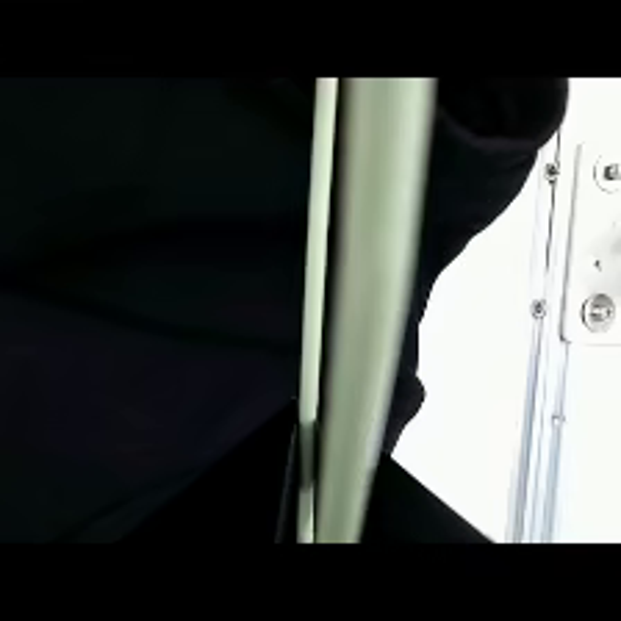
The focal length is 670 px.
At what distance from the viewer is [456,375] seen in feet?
1.056

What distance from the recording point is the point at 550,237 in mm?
336

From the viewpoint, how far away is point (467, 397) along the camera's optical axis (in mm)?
325

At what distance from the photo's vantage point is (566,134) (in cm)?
33.7

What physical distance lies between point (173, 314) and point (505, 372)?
0.174 m

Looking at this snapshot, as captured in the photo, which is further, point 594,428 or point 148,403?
point 594,428

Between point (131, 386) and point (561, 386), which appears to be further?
point (561, 386)

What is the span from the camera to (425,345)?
315 millimetres

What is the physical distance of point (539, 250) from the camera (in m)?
0.334

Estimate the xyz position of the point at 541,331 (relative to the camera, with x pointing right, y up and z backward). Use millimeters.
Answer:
(128, -5, -338)

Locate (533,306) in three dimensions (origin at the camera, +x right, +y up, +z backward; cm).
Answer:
(12.3, 0.8, -33.5)

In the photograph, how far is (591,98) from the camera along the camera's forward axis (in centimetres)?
34.1

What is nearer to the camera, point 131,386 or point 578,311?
point 131,386

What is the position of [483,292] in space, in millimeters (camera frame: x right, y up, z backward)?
(95, 14, -325)

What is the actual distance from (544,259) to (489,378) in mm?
67

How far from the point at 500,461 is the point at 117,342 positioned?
201 mm

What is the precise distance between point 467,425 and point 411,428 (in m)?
0.031

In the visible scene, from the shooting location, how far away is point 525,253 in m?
0.332

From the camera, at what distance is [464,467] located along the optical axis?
327 millimetres

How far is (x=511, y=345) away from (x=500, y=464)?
0.198 ft

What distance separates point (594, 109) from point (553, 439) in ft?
0.562
